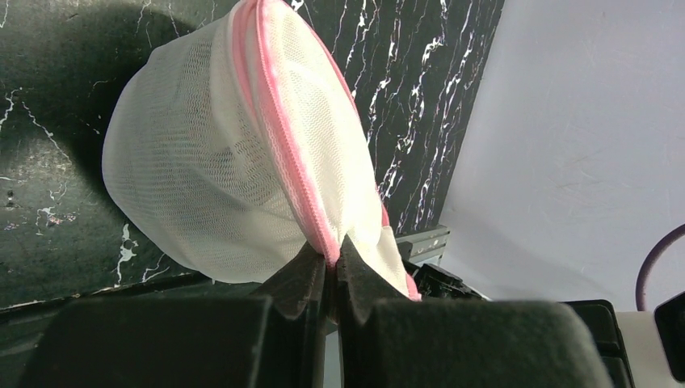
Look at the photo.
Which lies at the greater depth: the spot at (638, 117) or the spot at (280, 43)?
The spot at (638, 117).
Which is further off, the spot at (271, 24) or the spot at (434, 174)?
The spot at (434, 174).
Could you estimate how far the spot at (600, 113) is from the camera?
59.4 cm.
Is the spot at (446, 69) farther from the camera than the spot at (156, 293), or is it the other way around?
The spot at (446, 69).
